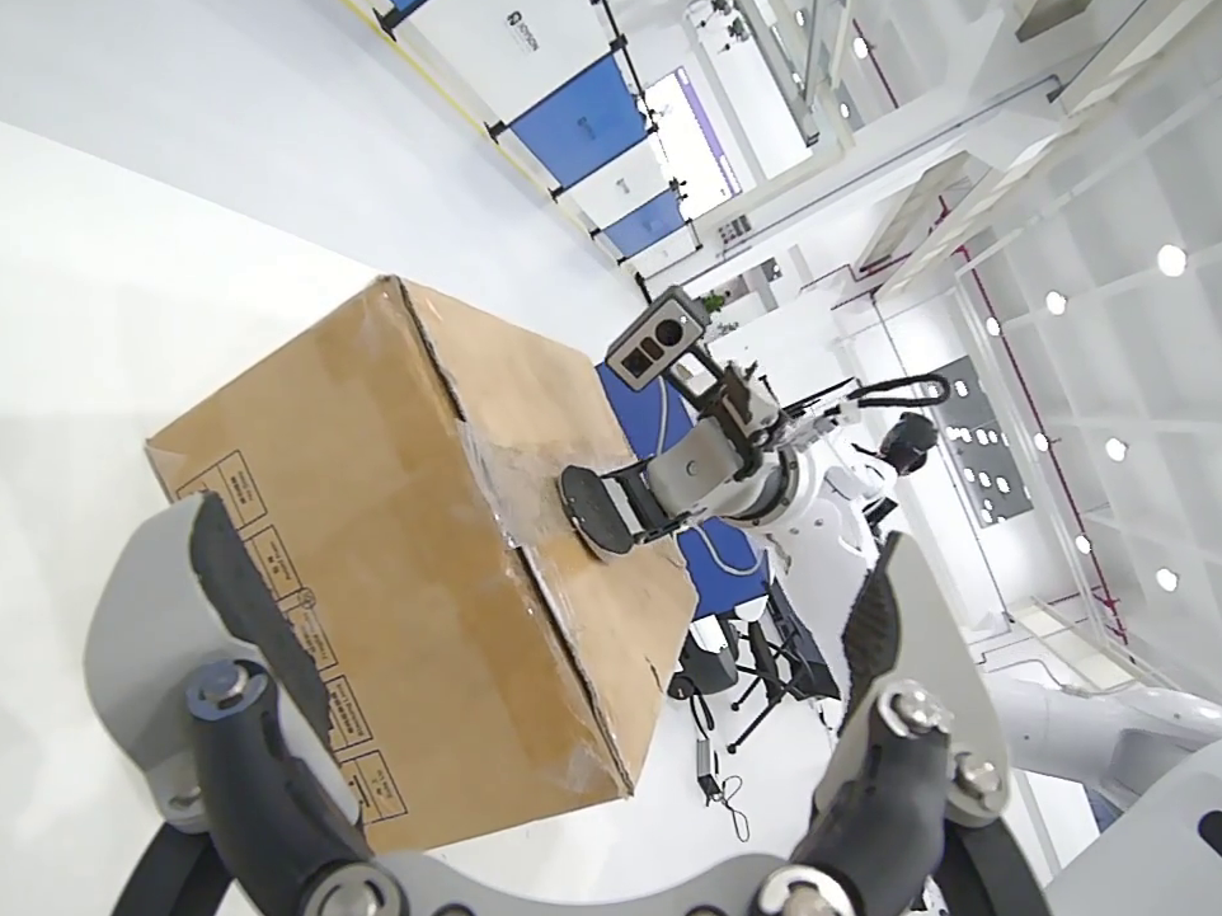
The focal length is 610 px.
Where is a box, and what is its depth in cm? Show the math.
Location: (384, 464)
Endpoints: (318, 324), (597, 802)
Size in the image = √((597 - 318)² + (802 - 324)²) = 553 px
Physical size ≈ 23.3 cm
Depth = focal length × physical size / size in the image = 610 × 23.3 / 553 = 25.7 cm
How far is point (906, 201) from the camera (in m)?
6.596
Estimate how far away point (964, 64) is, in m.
4.558
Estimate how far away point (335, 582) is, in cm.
27.4
